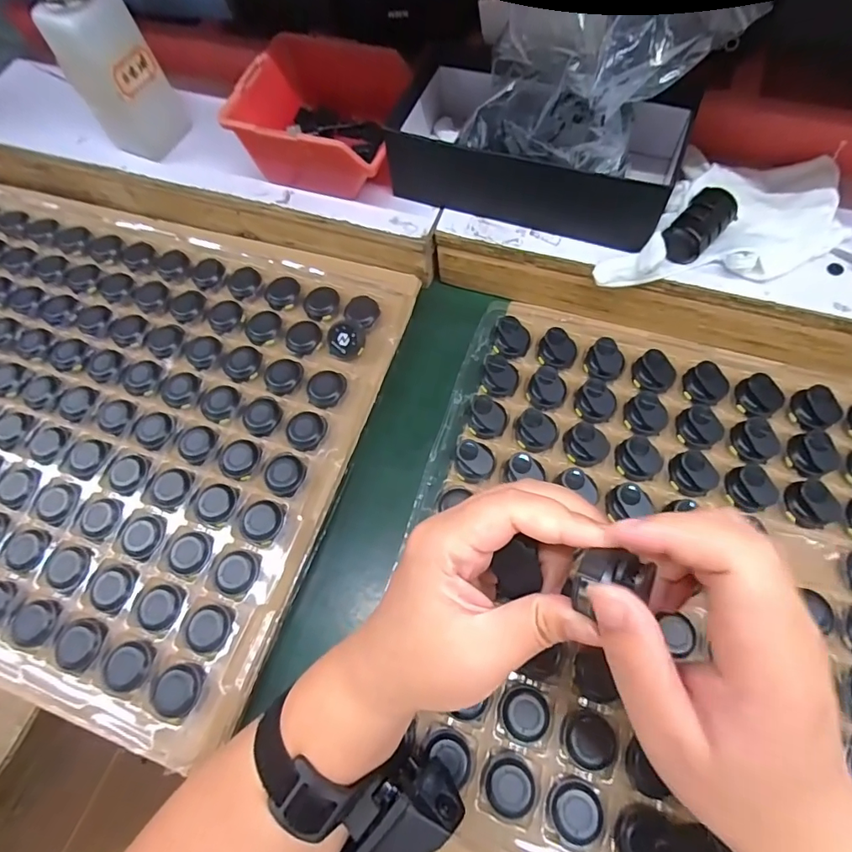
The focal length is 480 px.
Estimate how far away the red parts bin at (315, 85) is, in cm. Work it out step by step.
Edge pixels: (218, 116), (386, 150)
True size ≈ 13.9 cm
Size in pixels = √((386 − 218)² + (150 − 116)²) = 171 px
Distance from the camera = focal length × true size ÷ size in pixels = 480 × 13.9 ÷ 171 = 39.0 cm
